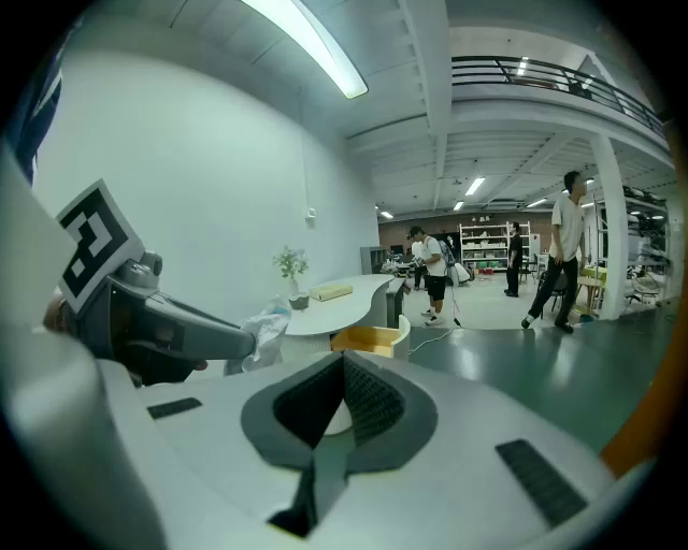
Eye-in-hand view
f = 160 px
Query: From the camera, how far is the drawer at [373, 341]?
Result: Roughly 77.2 cm.
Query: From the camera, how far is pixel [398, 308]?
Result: Roughly 248.6 cm.
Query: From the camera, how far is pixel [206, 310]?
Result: Roughly 58.4 cm.
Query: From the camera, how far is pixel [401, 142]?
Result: Roughly 201.1 cm.
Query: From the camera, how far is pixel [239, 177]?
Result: Roughly 71.3 cm.
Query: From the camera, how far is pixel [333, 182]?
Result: Roughly 156.9 cm.
